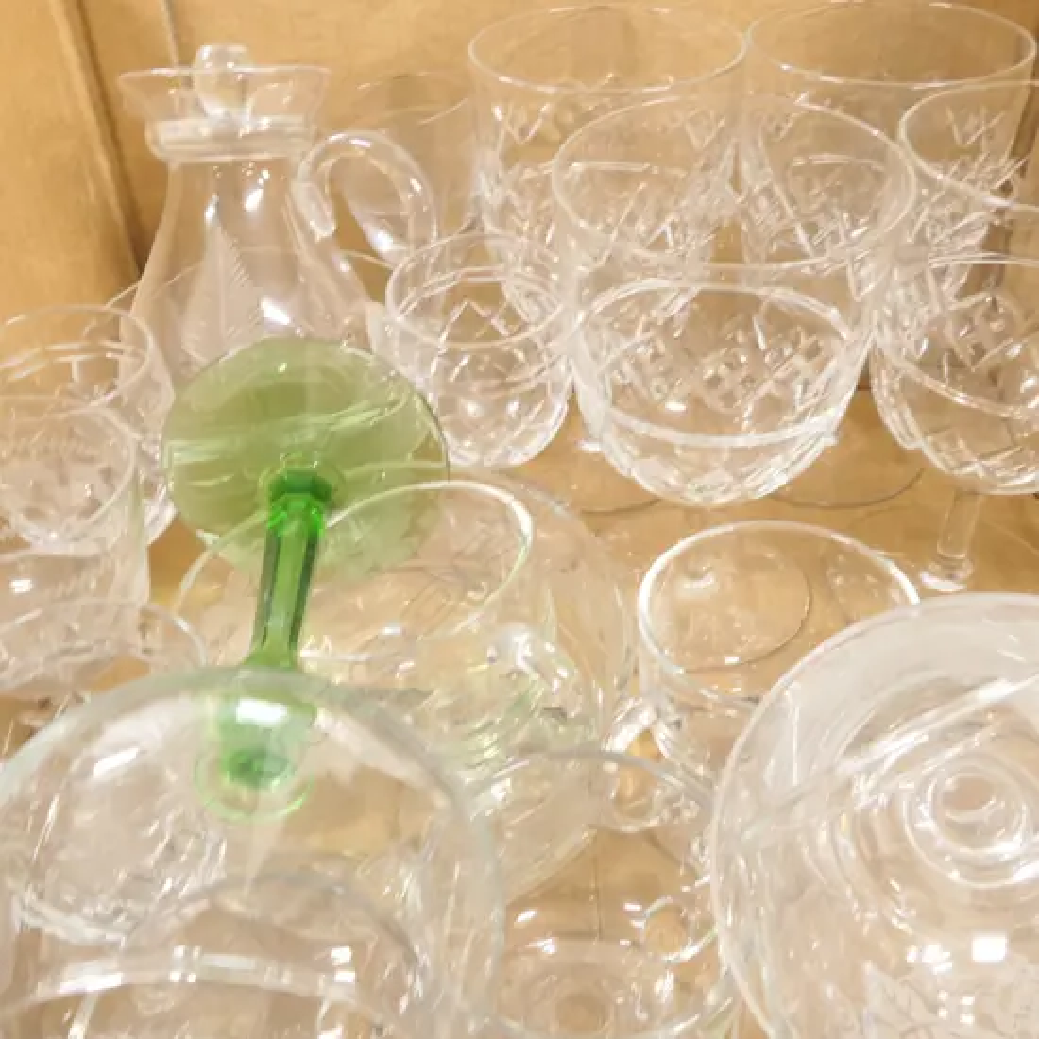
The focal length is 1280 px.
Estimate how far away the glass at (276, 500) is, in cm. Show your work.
Opposite edges: (420, 394), (219, 779)
True span ≈ 8.2 cm
Apparent span = sqrt((420 - 219)^2 + (779 - 394)^2) = 434 px
Depth = focal length * true span / apparent span = 1280 * 8.2 / 434 = 24.2 cm
